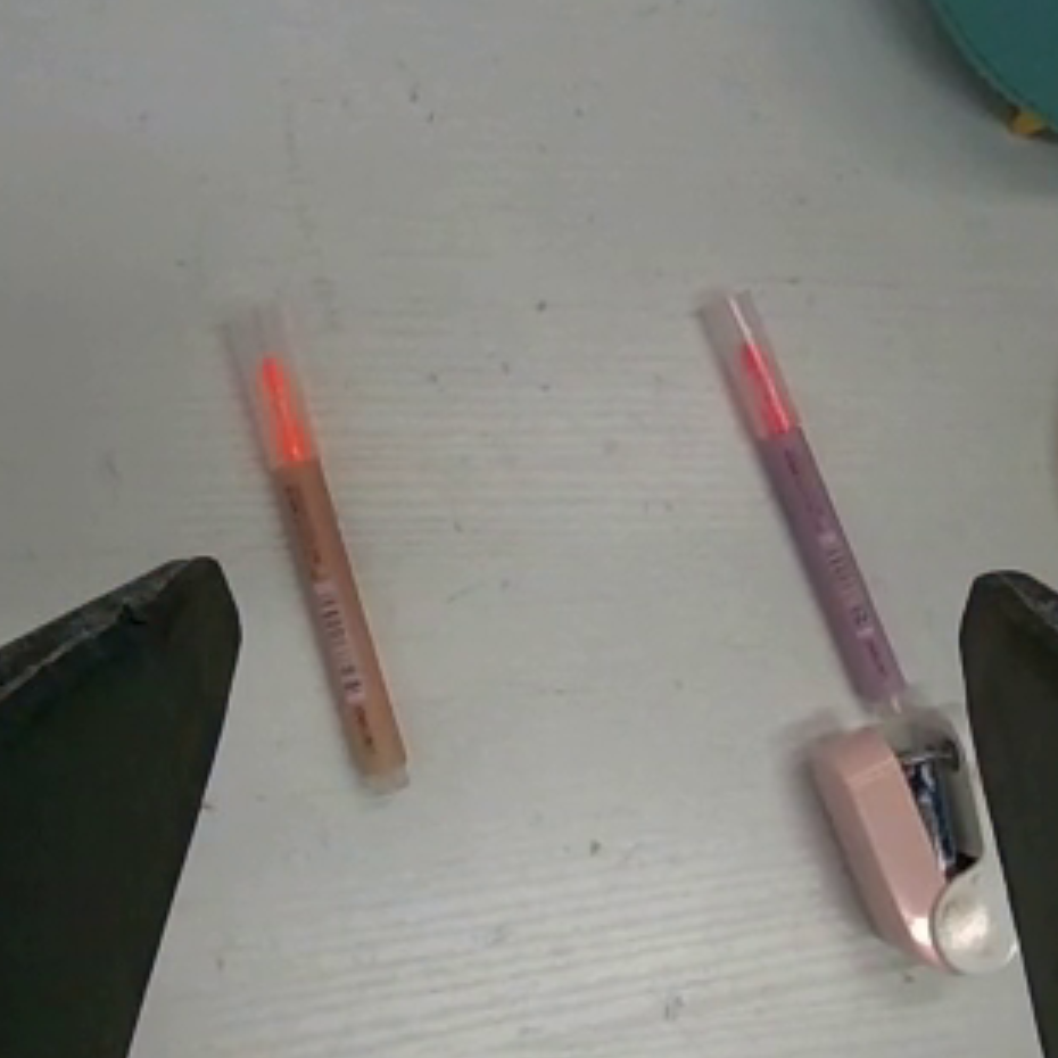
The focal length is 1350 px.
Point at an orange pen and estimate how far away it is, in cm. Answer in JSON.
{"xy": [261, 332], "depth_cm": 32.6}
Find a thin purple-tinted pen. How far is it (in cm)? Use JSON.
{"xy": [728, 315], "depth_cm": 35.9}
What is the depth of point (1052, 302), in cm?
39.5
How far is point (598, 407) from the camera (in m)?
0.349
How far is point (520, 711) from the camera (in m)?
0.334
